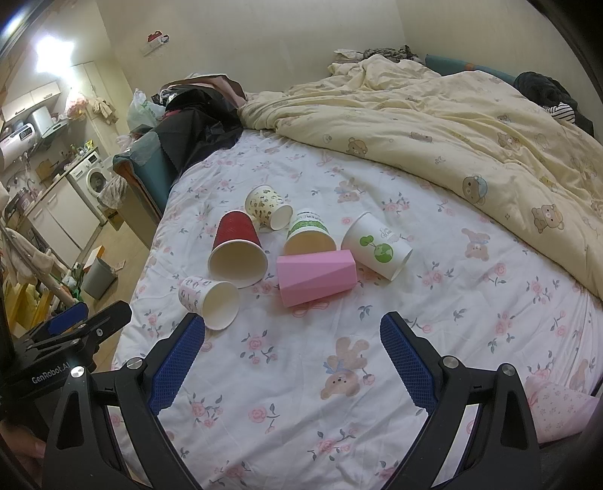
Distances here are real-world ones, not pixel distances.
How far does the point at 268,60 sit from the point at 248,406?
173.2 centimetres

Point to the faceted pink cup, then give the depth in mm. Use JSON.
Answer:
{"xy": [316, 273], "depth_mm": 278}

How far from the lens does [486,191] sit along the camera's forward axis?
0.912ft

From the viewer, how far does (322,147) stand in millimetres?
610

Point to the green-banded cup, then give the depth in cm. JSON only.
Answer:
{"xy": [307, 234], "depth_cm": 31.9}

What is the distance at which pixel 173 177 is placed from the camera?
2.177ft

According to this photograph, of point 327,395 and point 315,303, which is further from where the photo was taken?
point 315,303

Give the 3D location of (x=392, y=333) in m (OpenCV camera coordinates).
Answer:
(0.049, 0.040, 0.101)

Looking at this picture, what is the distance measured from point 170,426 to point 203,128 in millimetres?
1131

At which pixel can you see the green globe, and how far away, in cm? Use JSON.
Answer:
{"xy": [380, 248], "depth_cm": 27.7}

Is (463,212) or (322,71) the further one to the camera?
(322,71)

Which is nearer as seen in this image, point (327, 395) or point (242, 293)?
point (327, 395)

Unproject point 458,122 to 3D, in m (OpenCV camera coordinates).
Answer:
(0.450, -0.347, 0.436)

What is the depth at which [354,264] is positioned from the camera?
28.0 centimetres

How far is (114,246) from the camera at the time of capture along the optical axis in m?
1.624

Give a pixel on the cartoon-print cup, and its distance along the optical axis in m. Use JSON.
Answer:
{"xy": [268, 207], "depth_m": 0.404}

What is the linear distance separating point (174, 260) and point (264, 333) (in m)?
0.259

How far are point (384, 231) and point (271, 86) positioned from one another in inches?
58.66

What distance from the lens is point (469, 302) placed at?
227mm

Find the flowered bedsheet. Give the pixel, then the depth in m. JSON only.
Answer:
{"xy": [302, 377], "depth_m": 0.239}

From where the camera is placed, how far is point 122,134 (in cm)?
225.0

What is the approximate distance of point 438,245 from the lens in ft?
0.976
